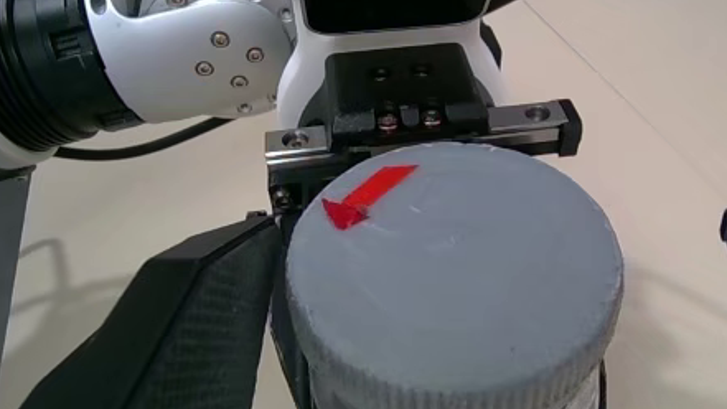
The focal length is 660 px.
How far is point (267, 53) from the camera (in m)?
0.198
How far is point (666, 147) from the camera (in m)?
0.452
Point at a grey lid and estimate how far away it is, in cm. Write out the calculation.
Location: (460, 309)
Opposite edges: (289, 286), (622, 286)
Apparent span = 622 - 289 = 333 px
True span: about 4.3 cm
Depth = focal length * true span / apparent span = 660 * 4.3 / 333 = 8.5 cm
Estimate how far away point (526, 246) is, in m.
0.090
